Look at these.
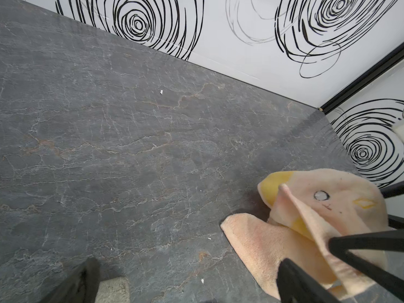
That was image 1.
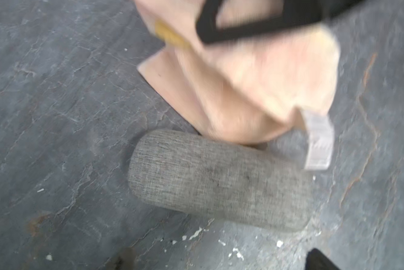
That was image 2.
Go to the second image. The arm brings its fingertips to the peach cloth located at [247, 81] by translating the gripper 1.7 cm right, 5.9 cm up and 7.4 cm forward.
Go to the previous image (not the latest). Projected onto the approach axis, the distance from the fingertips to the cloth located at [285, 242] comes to 12.8 cm.
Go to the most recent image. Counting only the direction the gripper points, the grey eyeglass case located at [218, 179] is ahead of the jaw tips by 7.3 cm.
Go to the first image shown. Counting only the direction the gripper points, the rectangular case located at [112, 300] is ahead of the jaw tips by 3.5 cm.
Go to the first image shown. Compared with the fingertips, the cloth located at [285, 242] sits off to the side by 13.9 cm right.
